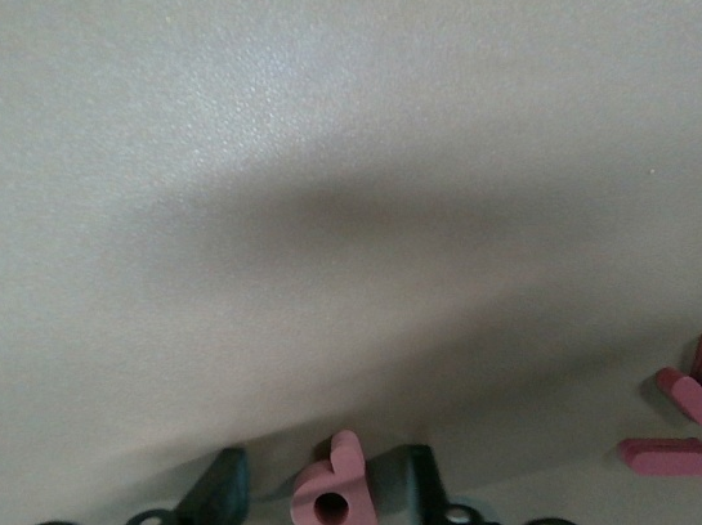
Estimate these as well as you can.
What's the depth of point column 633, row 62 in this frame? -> 5.3 inches.
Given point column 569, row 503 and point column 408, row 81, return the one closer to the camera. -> Point column 408, row 81.
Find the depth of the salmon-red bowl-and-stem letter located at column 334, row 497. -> 6.2 inches.
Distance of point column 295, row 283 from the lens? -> 5.7 inches.
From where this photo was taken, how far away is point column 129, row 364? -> 5.7 inches.
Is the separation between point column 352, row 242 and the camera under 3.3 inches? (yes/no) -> No.
